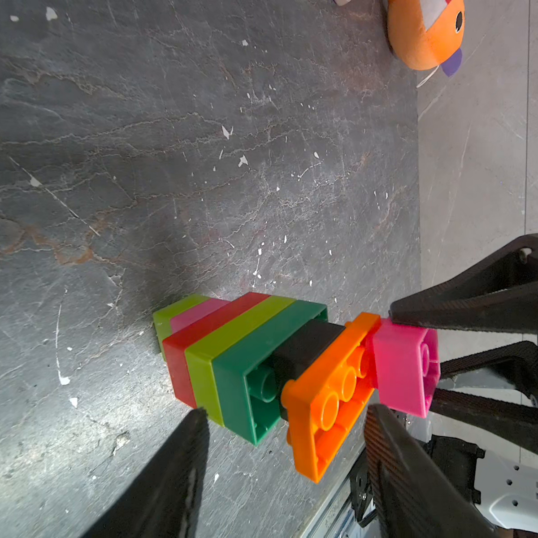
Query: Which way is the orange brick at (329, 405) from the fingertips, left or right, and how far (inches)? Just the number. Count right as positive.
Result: 0.5
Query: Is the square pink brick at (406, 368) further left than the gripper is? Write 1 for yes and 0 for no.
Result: 0
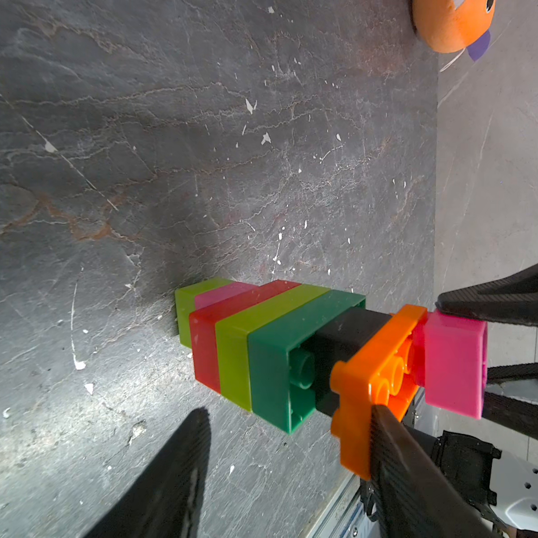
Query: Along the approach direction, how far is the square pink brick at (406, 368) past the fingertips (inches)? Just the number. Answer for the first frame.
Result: 1.1
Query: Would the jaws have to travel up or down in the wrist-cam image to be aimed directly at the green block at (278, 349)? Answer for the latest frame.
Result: up
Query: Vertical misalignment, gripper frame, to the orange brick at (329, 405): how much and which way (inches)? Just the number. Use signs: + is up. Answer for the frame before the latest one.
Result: 0.1
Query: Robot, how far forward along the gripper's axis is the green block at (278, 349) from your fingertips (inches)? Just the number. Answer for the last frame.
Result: 0.7
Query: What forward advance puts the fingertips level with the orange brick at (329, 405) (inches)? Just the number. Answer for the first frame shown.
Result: 0.2
